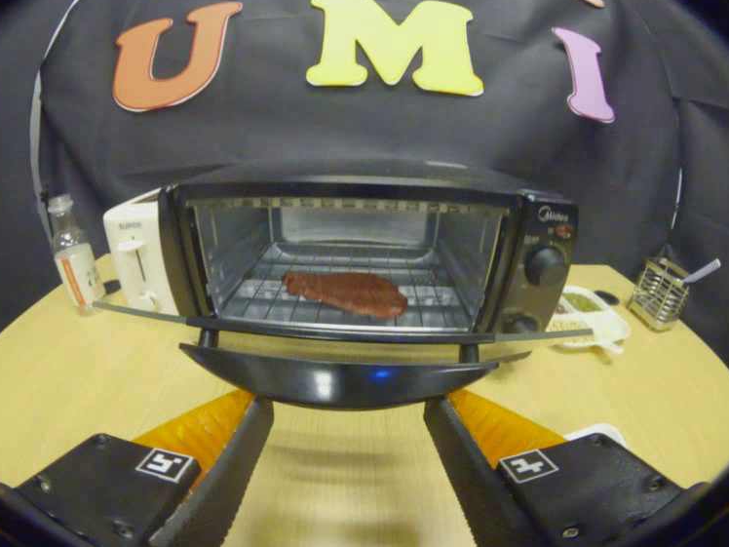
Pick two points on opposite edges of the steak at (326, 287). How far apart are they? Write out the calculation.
Physical size ≈ 13.2 cm
Edges: (281, 280), (406, 301)
Size in the image = √((406 - 281)² + (301 - 280)²) = 127 px
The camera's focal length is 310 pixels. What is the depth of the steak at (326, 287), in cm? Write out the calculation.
Depth = focal length · physical size / size in the image = 310 · 13.2 / 127 = 32.2 cm
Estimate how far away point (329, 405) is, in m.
0.100
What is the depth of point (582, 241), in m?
0.633
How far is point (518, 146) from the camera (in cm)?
54.3
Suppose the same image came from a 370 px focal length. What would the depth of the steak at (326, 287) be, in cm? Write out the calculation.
Depth = focal length · physical size / size in the image = 370 · 13.2 / 127 = 38.5 cm
